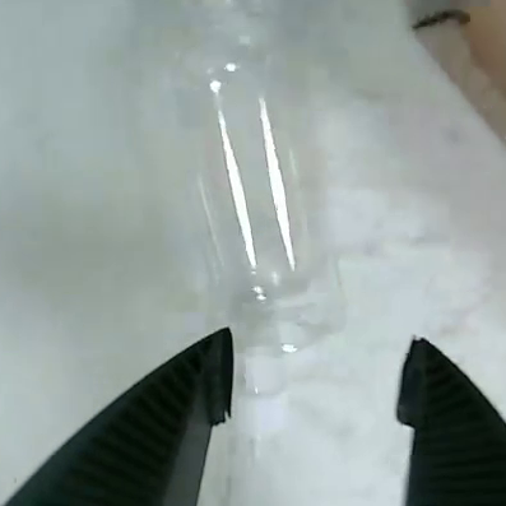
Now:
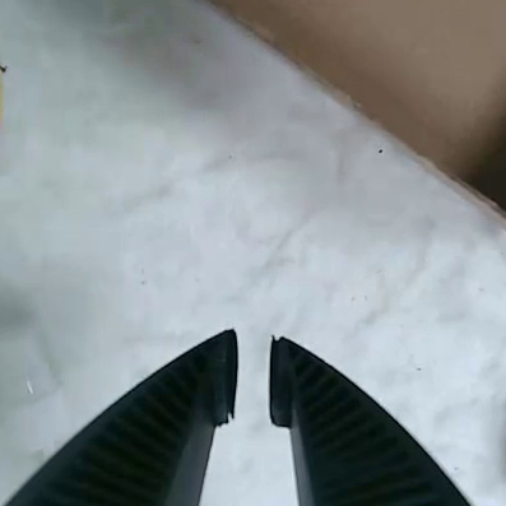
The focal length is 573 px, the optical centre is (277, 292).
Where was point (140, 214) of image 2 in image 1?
[341, 270]
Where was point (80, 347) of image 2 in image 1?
[253, 371]
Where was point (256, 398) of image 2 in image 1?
[396, 440]
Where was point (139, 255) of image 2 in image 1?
[329, 304]
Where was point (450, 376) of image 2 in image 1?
out of view
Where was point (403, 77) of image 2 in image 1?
out of view
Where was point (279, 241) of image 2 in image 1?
[459, 314]
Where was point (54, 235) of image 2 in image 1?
[257, 273]
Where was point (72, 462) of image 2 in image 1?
on the gripper
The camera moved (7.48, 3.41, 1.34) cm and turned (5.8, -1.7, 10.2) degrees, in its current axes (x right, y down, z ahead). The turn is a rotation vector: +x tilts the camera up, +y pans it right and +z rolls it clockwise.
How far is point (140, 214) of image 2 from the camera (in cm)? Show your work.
Same point in image 1: (341, 270)
Lens distortion: small
Without the rotation = (341, 270) rotated by (-5.8, 1.7, -10.2) degrees = (358, 315)
Parallax in x = 358 - 140 = 218 px
Pixels from centre = 358 - 277 = 81 px
Depth = (focal length × move right - pixels from centre × move ahead) / parallax = (573 × 7.48 - 81 × 1.34) / 218 = (4286.04 - 108.54) / 218 = 4177.5 / 218 = 19.2 cm
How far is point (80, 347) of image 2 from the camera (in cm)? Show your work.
Same point in image 1: (253, 371)
Lens distortion: small
Without the rotation = (253, 371) rotated by (-5.8, 1.7, -10.2) degrees = (289, 432)
Parallax in x = 289 - 80 = 209 px
Pixels from centre = 289 - 277 = 12 px
Depth = (focal length × move right - pixels from centre × move ahead) / parallax = (573 × 7.48 - 12 × 1.34) / 209 = (4286.04 - 16.08) / 209 = 4269.96 / 209 = 20.4 cm
